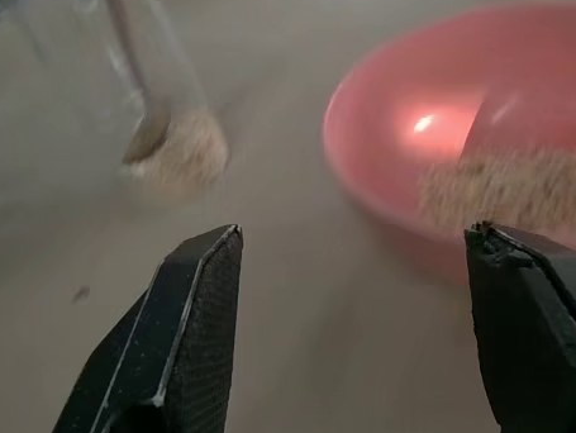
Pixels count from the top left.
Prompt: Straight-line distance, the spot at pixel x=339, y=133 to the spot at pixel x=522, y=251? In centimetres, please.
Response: ~11.6 cm

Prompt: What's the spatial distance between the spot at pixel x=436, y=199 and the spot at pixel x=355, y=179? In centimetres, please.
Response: About 4.6 cm apart.

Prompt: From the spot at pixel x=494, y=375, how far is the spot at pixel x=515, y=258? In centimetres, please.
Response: Roughly 2.0 cm.

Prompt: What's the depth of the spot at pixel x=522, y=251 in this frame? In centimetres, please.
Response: Looks like 7.6 cm.

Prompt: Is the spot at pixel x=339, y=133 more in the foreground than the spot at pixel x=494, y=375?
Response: nope

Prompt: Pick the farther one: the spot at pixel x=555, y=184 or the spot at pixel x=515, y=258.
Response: That's the spot at pixel x=555, y=184.

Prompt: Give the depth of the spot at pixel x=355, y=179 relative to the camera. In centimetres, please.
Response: The spot at pixel x=355, y=179 sits about 18.0 cm away.

